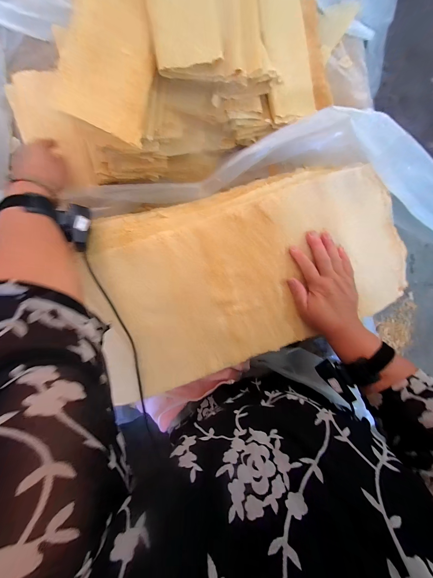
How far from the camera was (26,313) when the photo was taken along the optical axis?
214 mm

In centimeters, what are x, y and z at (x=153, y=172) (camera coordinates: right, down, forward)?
(-12.8, -23.7, 41.7)

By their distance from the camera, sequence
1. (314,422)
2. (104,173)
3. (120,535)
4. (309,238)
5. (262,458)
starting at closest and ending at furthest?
(120,535), (262,458), (314,422), (309,238), (104,173)

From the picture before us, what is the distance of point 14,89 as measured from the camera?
0.419 metres

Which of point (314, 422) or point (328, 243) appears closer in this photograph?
point (314, 422)

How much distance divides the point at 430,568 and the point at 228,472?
0.502 feet

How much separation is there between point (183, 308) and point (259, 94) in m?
0.429

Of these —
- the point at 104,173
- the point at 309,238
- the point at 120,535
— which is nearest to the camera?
the point at 120,535

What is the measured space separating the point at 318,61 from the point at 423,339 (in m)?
1.544

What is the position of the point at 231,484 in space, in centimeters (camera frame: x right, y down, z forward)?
(1.5, 19.1, 20.0)

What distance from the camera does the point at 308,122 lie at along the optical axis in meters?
0.307

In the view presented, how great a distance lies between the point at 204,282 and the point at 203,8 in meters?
0.407

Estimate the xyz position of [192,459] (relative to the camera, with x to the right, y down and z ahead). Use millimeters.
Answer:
(-27, 188, 227)

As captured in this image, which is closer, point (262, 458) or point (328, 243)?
point (262, 458)

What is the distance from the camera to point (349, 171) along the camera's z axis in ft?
1.175

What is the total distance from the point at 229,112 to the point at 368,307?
45.2 centimetres

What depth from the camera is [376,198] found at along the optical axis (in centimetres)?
38.8

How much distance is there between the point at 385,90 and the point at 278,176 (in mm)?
1132

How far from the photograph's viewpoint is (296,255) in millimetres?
362

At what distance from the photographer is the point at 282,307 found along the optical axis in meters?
0.376

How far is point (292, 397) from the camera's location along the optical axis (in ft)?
1.056

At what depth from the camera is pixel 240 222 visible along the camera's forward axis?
1.188ft

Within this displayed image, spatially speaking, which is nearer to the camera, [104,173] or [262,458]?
[262,458]
